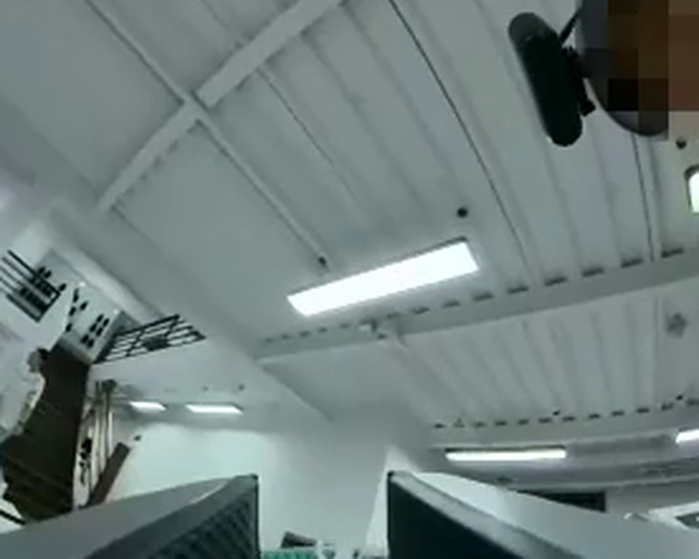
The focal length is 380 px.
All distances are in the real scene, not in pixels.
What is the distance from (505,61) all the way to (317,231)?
1.525m

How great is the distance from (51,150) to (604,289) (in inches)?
163.11

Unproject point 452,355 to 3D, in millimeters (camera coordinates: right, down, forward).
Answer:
(892, 657, 3242)

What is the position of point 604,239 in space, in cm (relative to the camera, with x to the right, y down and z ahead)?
(148.8, -24.3, 202.7)

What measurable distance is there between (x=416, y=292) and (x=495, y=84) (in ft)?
5.047

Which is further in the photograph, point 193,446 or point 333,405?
point 193,446

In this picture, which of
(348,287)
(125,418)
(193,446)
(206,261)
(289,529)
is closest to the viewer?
(348,287)

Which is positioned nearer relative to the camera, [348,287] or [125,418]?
[348,287]

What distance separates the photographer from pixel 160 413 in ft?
20.250

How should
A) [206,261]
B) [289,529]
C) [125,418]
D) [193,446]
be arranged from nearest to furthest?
[206,261] < [289,529] < [193,446] < [125,418]

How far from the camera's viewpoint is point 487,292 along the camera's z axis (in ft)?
8.512

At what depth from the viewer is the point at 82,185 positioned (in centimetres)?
271.5

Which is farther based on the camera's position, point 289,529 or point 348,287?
point 289,529

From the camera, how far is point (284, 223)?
8.499ft

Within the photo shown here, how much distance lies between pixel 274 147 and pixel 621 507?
5.881 m

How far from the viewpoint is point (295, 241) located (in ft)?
8.824

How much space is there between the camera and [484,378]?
338.0 centimetres

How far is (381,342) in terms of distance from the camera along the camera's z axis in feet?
9.662

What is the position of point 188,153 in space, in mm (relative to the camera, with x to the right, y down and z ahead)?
(-1037, -831, 2314)

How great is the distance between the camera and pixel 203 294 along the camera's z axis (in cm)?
347.9

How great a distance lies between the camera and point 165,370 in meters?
5.363

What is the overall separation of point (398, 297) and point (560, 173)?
1.436m

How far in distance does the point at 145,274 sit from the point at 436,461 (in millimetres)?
3998
